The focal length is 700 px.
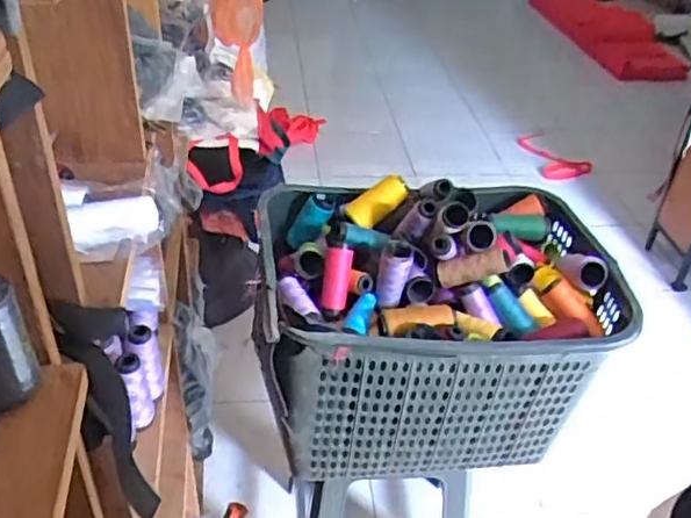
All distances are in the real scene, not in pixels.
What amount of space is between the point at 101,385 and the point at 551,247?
804 mm

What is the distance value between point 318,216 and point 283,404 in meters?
0.330

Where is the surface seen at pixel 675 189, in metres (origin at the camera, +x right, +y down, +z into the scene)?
(1.041, -0.218, 2.223)

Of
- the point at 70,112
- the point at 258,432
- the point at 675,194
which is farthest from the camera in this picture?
the point at 675,194

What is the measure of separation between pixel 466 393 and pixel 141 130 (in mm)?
588

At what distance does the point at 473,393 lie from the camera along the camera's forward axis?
1.011 m

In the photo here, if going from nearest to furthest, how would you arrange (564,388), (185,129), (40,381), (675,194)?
1. (40,381)
2. (564,388)
3. (185,129)
4. (675,194)

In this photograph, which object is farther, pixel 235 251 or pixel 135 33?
pixel 235 251

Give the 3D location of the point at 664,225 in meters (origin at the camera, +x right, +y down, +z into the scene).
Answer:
(1.054, -0.109, 2.324)

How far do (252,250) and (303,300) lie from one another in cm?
102.5

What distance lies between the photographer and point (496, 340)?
3.150ft

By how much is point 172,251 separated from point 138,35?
0.437m

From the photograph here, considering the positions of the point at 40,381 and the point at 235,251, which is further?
the point at 235,251

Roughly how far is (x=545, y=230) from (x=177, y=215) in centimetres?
67.4

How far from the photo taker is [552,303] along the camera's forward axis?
42.04 inches

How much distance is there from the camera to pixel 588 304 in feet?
3.588

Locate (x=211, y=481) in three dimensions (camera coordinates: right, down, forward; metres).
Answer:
(-0.302, 0.502, 1.586)

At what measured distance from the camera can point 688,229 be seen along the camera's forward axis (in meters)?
2.256

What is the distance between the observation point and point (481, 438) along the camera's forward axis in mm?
1086

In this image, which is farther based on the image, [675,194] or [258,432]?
[675,194]

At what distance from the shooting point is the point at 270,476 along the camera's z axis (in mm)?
1627

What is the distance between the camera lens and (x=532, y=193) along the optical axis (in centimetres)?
125.3

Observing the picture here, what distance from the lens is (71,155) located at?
3.159ft
